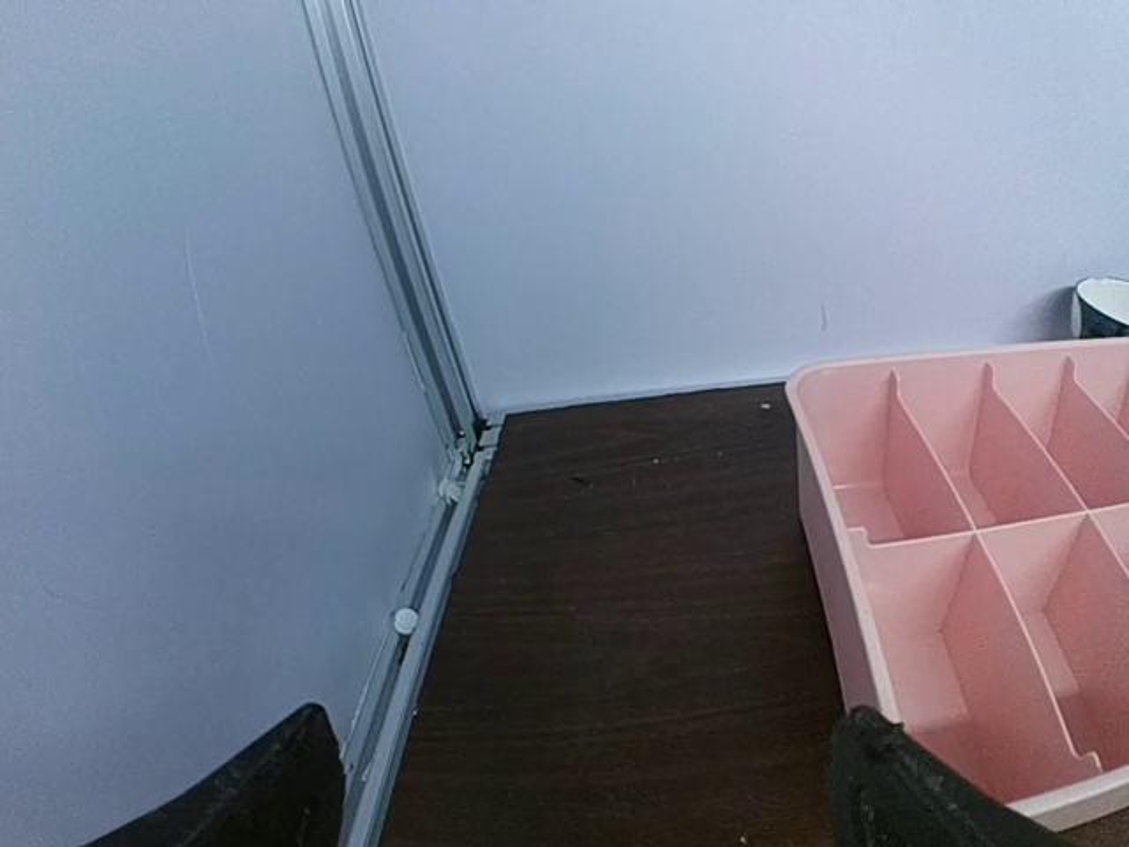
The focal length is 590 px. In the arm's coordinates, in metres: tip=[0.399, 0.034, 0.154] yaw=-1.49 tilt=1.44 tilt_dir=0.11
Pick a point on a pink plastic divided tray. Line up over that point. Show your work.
Pink plastic divided tray: at (965, 475)
Where the gripper would land: below the picture
Gap right in the picture ≈ 0.209 m
Gap up in the picture ≈ 0.202 m
Picture right, in the arm's axes = (cos(yaw), sin(yaw)) = (cos(-1.49), sin(-1.49)) = (0.081, -0.997)
Picture up, in the arm's axes = (-sin(yaw), cos(yaw)) = (0.997, 0.081)
Move = gap right * picture right + gap up * picture up = 0.209 * (0.081, -0.997) + 0.202 * (0.997, 0.081) = (0.218, -0.192) m
New position = tip + move = (0.399, 0.034) + (0.218, -0.192) = (0.617, -0.158) m
Distance to move = sqrt(0.218^2 + (-0.192)^2) = 0.290 m
Lined up already (within 0.02 m)? 0.290 >= 0.02, so no
